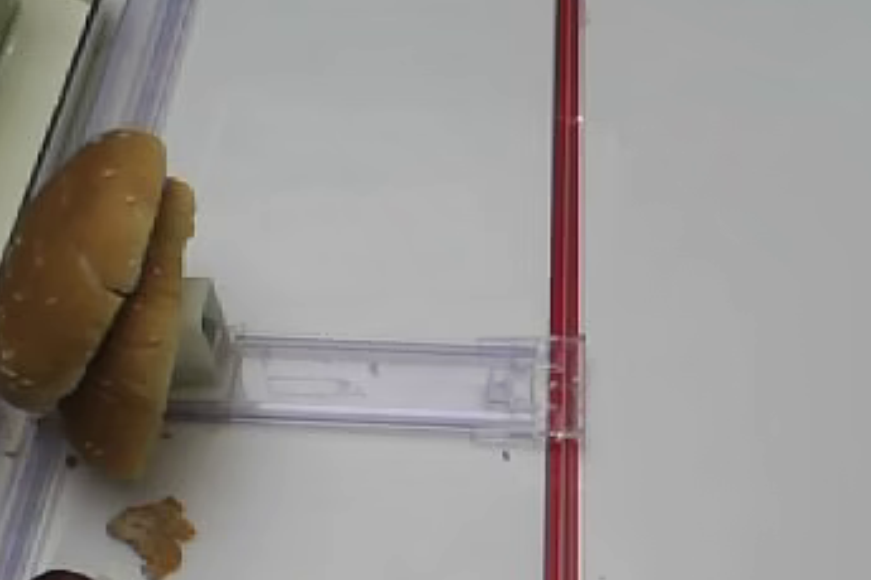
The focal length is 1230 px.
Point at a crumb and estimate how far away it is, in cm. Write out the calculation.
Location: (157, 525)
Edges: (134, 505), (180, 560)
Apparent size = √((180 - 134)² + (560 - 505)²) = 72 px
Real size ≈ 2.3 cm
Distance from the camera = focal length · real size / apparent size = 1230 · 2.3 / 72 = 39.3 cm
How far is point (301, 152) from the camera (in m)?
0.465
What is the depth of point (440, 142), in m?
0.468
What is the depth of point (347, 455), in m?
0.388
